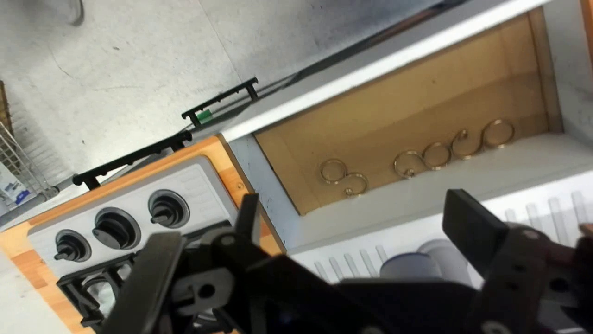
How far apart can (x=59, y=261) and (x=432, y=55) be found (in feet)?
1.747

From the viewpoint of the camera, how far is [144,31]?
944 millimetres

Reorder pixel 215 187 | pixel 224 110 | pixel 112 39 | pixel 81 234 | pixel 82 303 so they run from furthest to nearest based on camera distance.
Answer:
pixel 112 39, pixel 224 110, pixel 82 303, pixel 81 234, pixel 215 187

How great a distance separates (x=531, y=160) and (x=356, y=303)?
0.364 meters

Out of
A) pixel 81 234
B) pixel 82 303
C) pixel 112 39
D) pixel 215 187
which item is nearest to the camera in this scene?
pixel 215 187

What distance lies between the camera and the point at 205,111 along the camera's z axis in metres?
0.858

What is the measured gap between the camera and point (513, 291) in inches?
3.22

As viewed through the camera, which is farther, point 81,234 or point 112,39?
point 112,39

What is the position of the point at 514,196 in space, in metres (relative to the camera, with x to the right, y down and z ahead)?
(0.206, 0.027, 0.323)

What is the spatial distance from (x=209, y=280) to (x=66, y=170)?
52.75 inches

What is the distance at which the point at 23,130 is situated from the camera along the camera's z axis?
1164 mm

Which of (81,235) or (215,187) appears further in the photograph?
(81,235)

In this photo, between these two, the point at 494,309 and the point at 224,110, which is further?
the point at 224,110

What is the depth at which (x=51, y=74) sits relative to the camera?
3.473ft

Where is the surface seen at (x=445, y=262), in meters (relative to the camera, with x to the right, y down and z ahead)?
(0.146, 0.092, 0.333)

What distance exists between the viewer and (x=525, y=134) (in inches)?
15.50

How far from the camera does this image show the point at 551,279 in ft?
0.367

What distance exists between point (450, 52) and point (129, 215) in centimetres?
40.4

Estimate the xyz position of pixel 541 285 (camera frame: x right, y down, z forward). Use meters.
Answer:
(0.060, 0.029, 0.084)

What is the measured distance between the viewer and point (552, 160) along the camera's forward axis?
33.8 cm

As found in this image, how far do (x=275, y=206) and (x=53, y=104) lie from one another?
1.046 meters

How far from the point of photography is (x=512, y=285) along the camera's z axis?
0.084 meters

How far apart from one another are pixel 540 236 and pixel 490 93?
317mm
